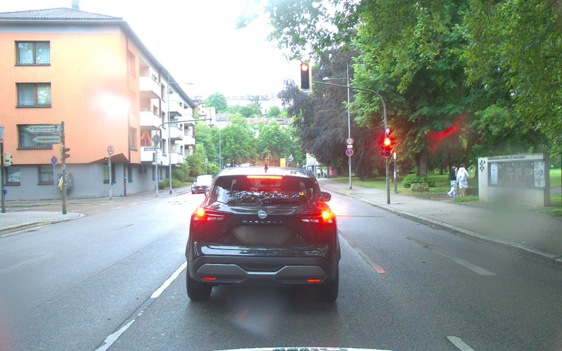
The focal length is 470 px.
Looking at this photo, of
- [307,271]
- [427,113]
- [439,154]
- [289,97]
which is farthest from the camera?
[289,97]

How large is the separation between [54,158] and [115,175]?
4.41m

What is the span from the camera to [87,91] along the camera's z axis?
109 ft

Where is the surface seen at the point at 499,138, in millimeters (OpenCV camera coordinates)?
(14204, -2174, 31396)

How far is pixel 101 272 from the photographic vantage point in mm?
7491

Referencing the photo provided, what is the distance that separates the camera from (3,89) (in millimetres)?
32779

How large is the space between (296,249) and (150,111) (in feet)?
133

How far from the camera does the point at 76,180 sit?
3338cm

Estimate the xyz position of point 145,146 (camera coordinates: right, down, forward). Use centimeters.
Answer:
(-1162, -201, 3905)

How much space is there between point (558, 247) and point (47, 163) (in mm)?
32437

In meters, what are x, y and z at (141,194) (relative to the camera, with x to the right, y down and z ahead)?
(-11.41, 1.67, 37.42)

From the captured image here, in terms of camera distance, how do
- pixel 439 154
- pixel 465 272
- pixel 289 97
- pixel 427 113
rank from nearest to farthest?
1. pixel 465 272
2. pixel 427 113
3. pixel 439 154
4. pixel 289 97

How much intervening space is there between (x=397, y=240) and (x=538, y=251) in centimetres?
310

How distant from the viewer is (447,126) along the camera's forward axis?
1271 inches

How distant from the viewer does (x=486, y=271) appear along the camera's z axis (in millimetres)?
7553

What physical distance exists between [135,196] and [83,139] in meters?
5.41

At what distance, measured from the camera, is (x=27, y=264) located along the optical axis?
869cm

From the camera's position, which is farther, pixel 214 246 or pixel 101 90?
pixel 101 90

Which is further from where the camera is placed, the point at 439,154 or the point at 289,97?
the point at 289,97

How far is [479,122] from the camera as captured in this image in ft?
101

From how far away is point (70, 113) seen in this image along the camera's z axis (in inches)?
1303

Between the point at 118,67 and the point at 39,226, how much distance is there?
20.0m

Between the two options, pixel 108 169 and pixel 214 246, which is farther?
pixel 108 169
